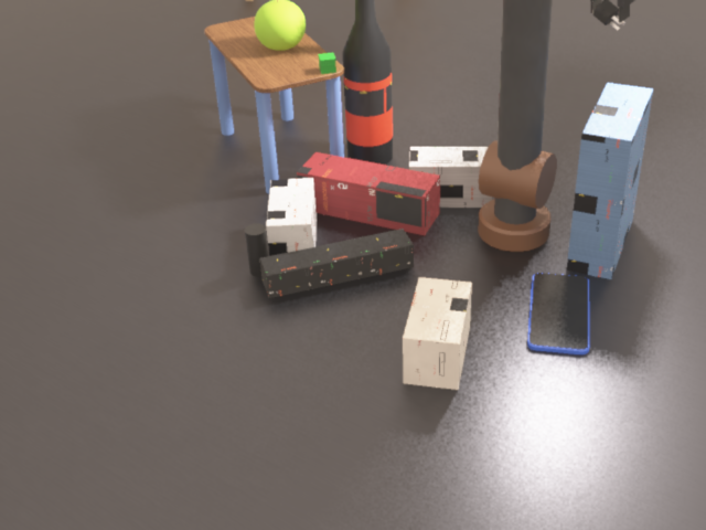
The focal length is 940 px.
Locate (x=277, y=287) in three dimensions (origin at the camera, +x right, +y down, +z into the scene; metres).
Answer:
(-0.101, 0.030, 1.263)

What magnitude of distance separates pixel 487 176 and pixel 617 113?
0.19 metres

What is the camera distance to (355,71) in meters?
1.45

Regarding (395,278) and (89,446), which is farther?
(395,278)

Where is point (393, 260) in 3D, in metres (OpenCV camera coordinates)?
(0.055, -0.007, 1.296)

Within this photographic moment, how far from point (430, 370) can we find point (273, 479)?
0.741 feet

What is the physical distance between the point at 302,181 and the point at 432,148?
0.704ft

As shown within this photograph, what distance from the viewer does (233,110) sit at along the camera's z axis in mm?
1734

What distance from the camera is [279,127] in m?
1.67

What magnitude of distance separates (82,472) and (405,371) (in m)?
0.38

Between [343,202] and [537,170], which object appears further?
[343,202]

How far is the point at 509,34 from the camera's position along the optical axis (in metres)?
1.17

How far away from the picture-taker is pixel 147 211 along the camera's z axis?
4.800 feet

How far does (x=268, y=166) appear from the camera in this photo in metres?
1.46

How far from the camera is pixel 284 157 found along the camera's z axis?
1.58 metres

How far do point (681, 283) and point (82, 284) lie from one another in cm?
81.9

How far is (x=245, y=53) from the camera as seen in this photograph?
58.09 inches

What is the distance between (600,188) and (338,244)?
0.36 meters

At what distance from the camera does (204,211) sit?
1.46 m

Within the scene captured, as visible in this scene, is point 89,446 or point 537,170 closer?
point 89,446

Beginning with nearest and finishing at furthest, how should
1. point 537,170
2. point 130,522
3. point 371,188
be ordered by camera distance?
point 130,522, point 537,170, point 371,188

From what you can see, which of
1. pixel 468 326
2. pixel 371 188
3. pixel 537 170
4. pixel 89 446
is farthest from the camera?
pixel 371 188

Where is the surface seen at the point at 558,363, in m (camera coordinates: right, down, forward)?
(0.249, 0.120, 1.141)
